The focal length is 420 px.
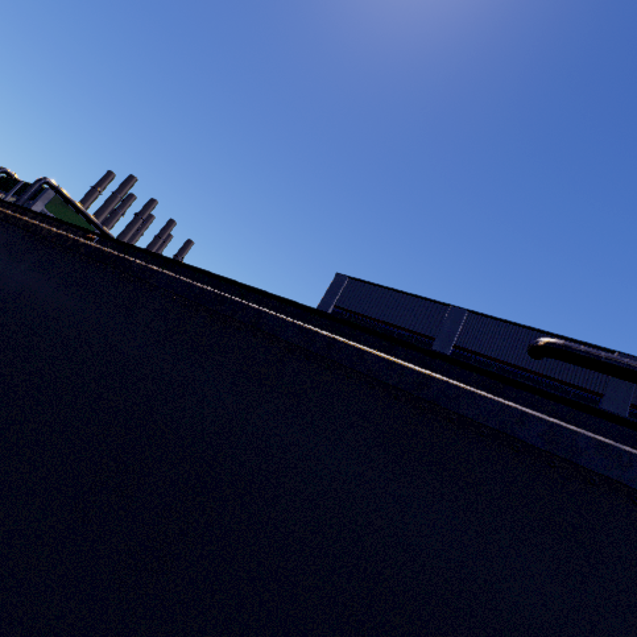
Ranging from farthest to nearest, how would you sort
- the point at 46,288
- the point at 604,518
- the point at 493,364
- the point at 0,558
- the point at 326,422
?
1. the point at 493,364
2. the point at 46,288
3. the point at 0,558
4. the point at 326,422
5. the point at 604,518

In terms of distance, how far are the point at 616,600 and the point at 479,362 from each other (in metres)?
23.5

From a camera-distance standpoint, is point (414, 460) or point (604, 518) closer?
point (604, 518)

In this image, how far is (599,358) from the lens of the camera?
20389mm

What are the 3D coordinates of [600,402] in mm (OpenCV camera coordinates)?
(13010, 3803, 20813)

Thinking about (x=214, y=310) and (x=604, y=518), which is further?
(x=214, y=310)

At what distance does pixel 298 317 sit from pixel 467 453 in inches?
41.7

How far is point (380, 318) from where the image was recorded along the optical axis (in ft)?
87.5

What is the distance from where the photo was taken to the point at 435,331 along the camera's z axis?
82.2 feet

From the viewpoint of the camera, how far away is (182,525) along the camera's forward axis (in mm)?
1942

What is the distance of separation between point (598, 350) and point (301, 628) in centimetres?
2446

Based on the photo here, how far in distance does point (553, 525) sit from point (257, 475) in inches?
44.6

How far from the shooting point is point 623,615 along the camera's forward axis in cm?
138

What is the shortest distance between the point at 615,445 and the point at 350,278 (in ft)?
90.5

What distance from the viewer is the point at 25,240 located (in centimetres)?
375

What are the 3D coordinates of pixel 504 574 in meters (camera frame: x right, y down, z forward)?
(0.60, 0.83, 1.51)

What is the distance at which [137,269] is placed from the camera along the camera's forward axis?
294 centimetres

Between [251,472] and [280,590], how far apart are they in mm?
452

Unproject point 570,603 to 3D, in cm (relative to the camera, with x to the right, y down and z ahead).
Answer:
(76, 86, 142)

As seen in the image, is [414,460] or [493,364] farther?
[493,364]

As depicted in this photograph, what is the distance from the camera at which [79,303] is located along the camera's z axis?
2.99m

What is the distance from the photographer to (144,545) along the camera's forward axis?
77.0 inches

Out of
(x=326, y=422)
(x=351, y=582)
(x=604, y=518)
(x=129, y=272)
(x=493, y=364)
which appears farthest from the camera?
(x=493, y=364)
